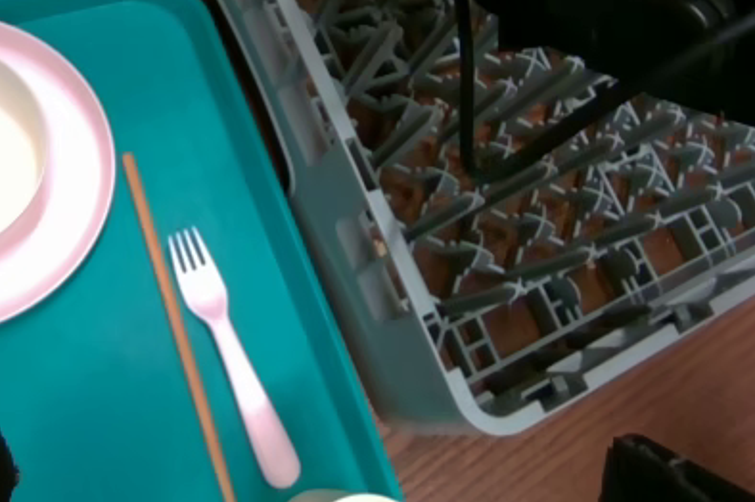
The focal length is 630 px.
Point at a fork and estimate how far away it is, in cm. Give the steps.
Pixel: (202, 286)
Edges: (178, 231), (287, 485)
Apparent span = sqrt((287 - 178)^2 + (485 - 231)^2) = 276 px
Actual span: about 16.1 cm
Depth = focal length * actual span / apparent span = 630 * 16.1 / 276 = 36.8 cm
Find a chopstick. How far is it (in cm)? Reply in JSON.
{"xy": [129, 159], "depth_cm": 37.7}
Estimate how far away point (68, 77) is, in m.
0.362
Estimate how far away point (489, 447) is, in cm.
40.4
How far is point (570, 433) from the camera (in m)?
0.420
